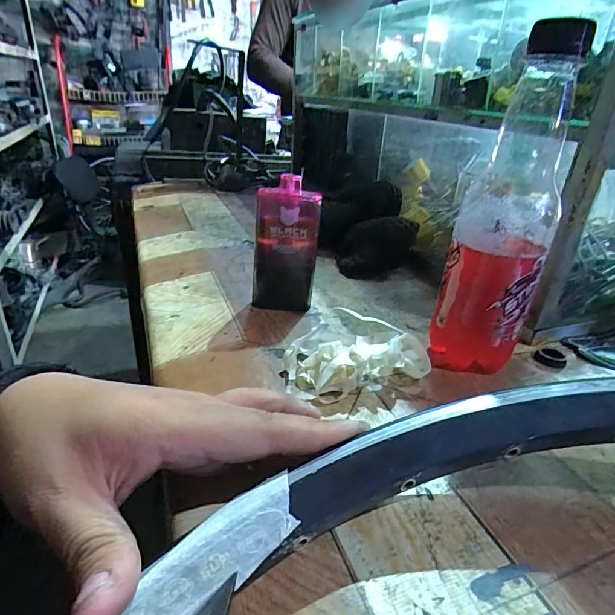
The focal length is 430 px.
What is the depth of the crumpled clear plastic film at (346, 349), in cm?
26.4
